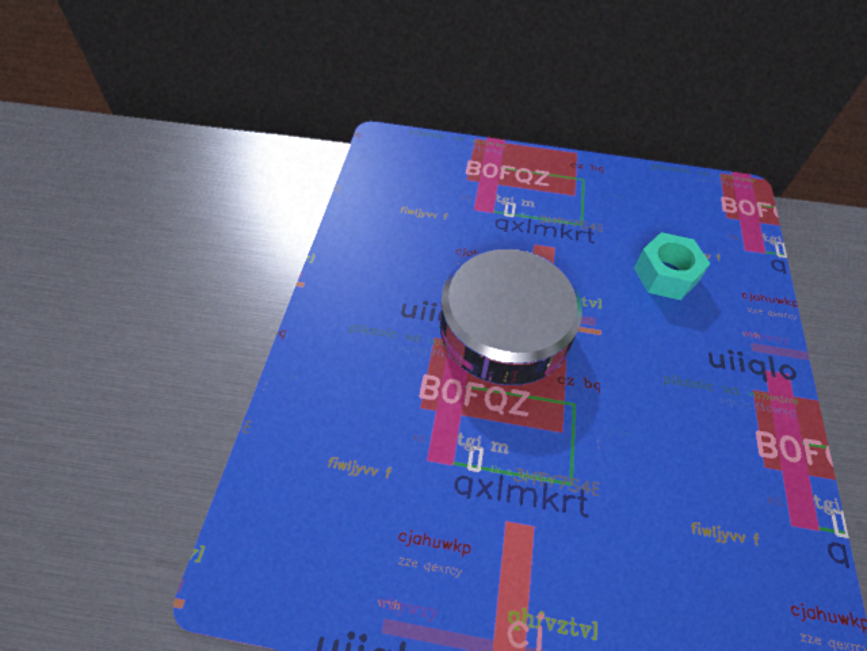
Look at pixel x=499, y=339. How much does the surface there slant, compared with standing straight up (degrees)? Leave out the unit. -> 90
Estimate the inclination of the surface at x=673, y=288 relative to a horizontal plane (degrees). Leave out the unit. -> 90
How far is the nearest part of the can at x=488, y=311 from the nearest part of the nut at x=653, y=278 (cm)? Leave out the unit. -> 6.3
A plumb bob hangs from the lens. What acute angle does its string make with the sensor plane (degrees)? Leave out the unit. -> 56
